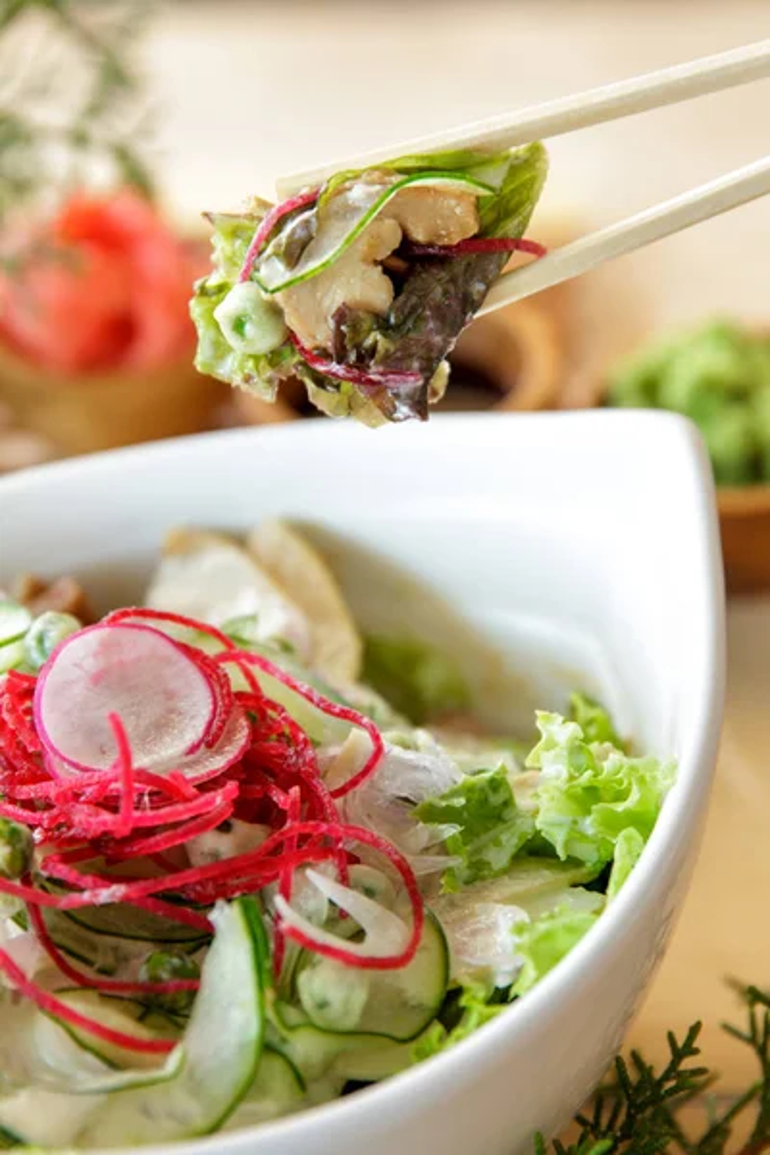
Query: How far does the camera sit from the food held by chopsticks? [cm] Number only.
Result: 40.4
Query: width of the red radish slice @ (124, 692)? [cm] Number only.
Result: 3.1
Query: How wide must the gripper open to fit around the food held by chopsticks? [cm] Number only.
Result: 4.3
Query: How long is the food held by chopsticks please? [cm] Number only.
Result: 6.8
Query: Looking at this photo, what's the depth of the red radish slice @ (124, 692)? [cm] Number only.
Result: 41.6
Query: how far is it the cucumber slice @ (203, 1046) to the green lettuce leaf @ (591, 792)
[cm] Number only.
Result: 8.3
